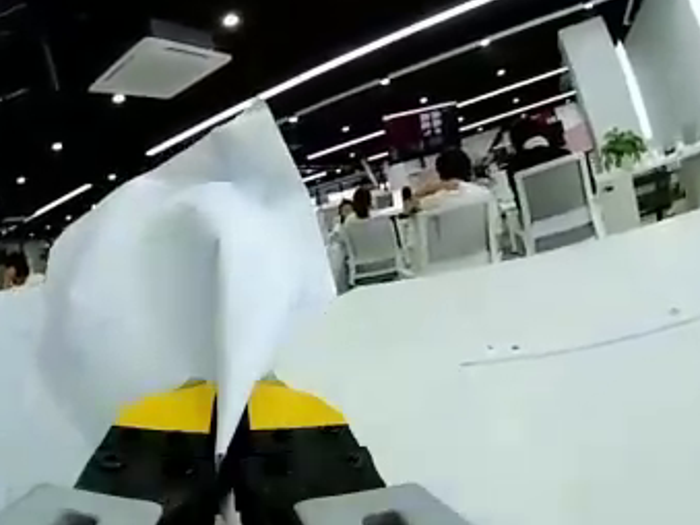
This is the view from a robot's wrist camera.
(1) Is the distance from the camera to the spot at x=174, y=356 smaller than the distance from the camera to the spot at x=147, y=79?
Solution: Yes.
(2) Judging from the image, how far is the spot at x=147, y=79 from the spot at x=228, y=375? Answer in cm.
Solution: roughly 374.9 centimetres
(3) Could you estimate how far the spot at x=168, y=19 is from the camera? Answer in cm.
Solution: 290.5 centimetres from the camera.
